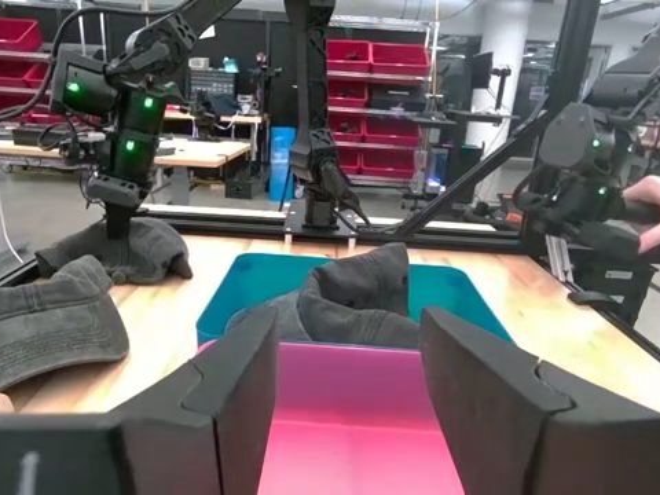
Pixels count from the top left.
required TCP move to reach the hat at (7,334)	left: 0.269 meters; down: 0.138 meters; forward: 0.230 meters
fingertip-to-pink bin at (355,439) displacement	right: 0.023 meters; down: 0.197 meters; forward: 0.176 meters
